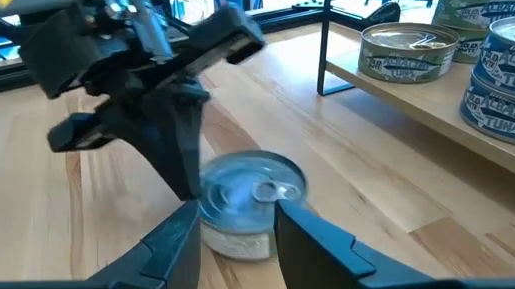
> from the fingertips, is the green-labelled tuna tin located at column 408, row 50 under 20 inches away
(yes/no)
Yes
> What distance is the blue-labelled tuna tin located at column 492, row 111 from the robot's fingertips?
8.9 inches
